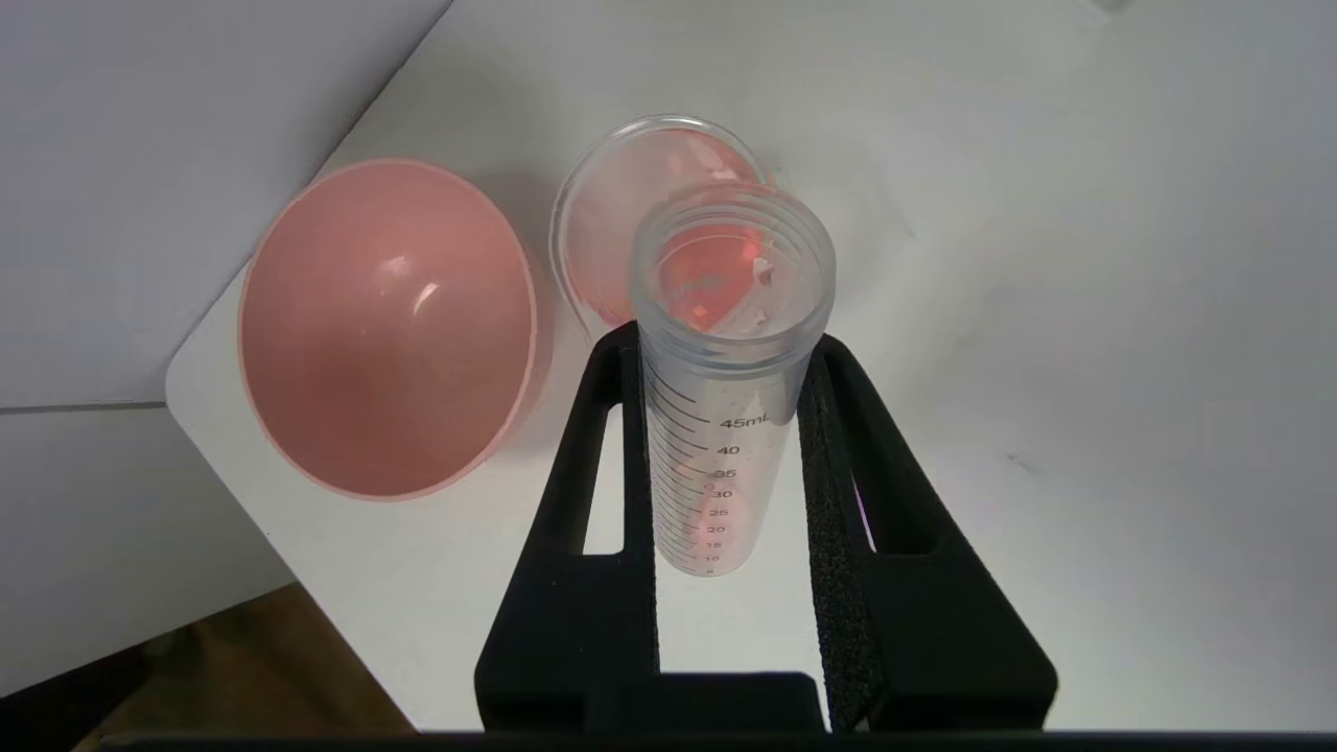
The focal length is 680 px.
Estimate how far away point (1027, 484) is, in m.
0.300
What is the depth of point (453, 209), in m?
0.314
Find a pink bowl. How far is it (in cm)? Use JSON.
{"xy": [388, 330], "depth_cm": 35.9}
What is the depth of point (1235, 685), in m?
0.280
